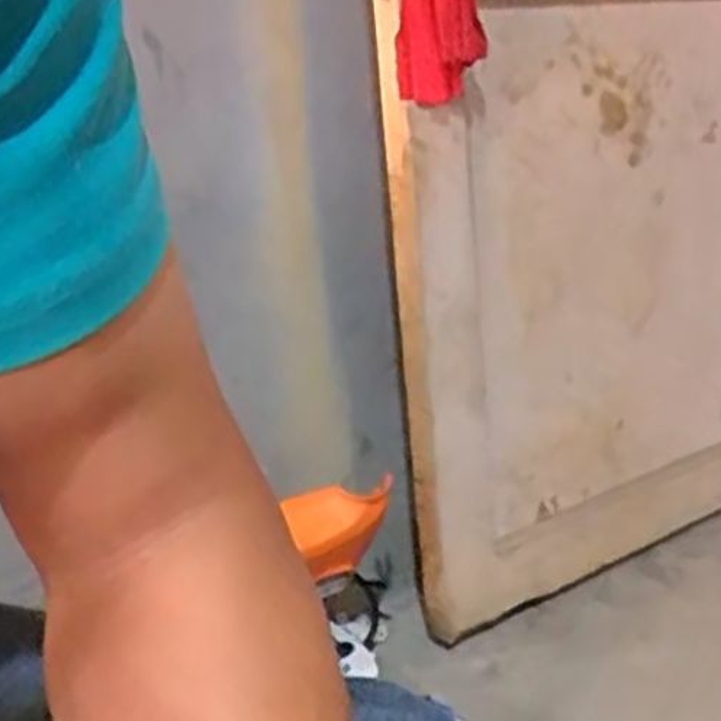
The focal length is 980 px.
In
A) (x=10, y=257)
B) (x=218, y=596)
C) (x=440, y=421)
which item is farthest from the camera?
(x=440, y=421)

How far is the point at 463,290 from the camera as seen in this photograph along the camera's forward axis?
1113 mm

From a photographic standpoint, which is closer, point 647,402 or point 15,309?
point 15,309

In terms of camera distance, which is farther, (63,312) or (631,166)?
(631,166)

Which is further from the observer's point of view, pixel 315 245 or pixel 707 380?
pixel 707 380

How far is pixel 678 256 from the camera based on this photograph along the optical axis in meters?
1.45

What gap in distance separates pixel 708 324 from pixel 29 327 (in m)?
1.39

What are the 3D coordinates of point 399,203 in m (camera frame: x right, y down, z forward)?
(0.045, -0.181, 1.115)

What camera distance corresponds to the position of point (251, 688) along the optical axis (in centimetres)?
26.7

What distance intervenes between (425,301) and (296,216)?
238mm

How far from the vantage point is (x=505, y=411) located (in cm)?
121.5

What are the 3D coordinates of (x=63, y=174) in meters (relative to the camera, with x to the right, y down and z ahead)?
(-0.075, -0.047, 0.248)

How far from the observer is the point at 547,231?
122.1 centimetres

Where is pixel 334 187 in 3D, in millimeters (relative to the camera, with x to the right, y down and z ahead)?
(-32, -217, 1219)

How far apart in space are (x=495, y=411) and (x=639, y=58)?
54.1cm

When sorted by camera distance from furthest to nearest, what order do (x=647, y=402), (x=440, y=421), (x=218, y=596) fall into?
(x=647, y=402) > (x=440, y=421) > (x=218, y=596)

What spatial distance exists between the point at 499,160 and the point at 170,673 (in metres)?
0.99

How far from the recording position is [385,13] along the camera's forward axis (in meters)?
1.07

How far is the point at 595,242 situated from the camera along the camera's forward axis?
50.20 inches

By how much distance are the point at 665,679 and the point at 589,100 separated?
2.352ft

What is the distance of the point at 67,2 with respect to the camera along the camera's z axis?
0.762 feet

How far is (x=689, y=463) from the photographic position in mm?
1459

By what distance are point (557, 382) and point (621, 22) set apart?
48.7 centimetres
